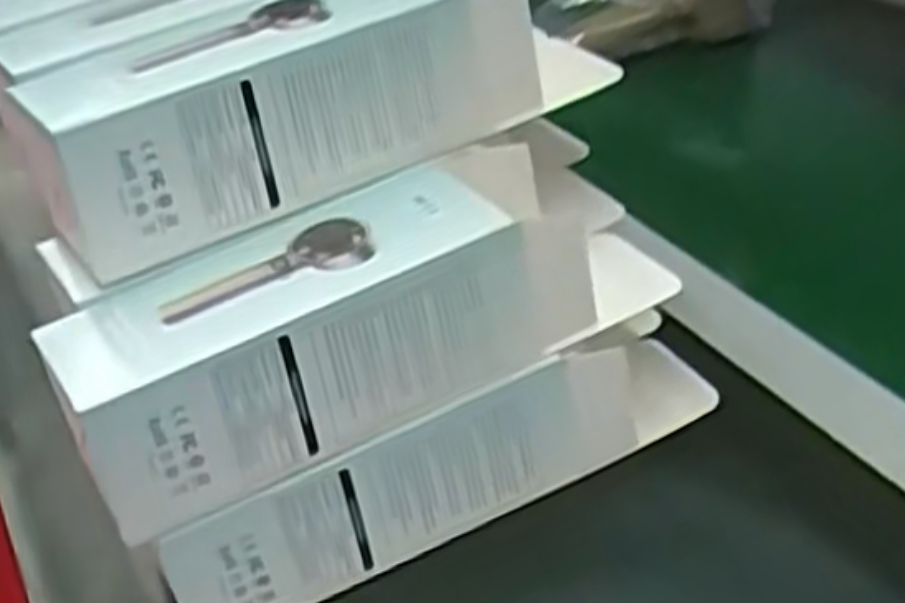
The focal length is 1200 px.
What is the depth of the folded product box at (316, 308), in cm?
43.5
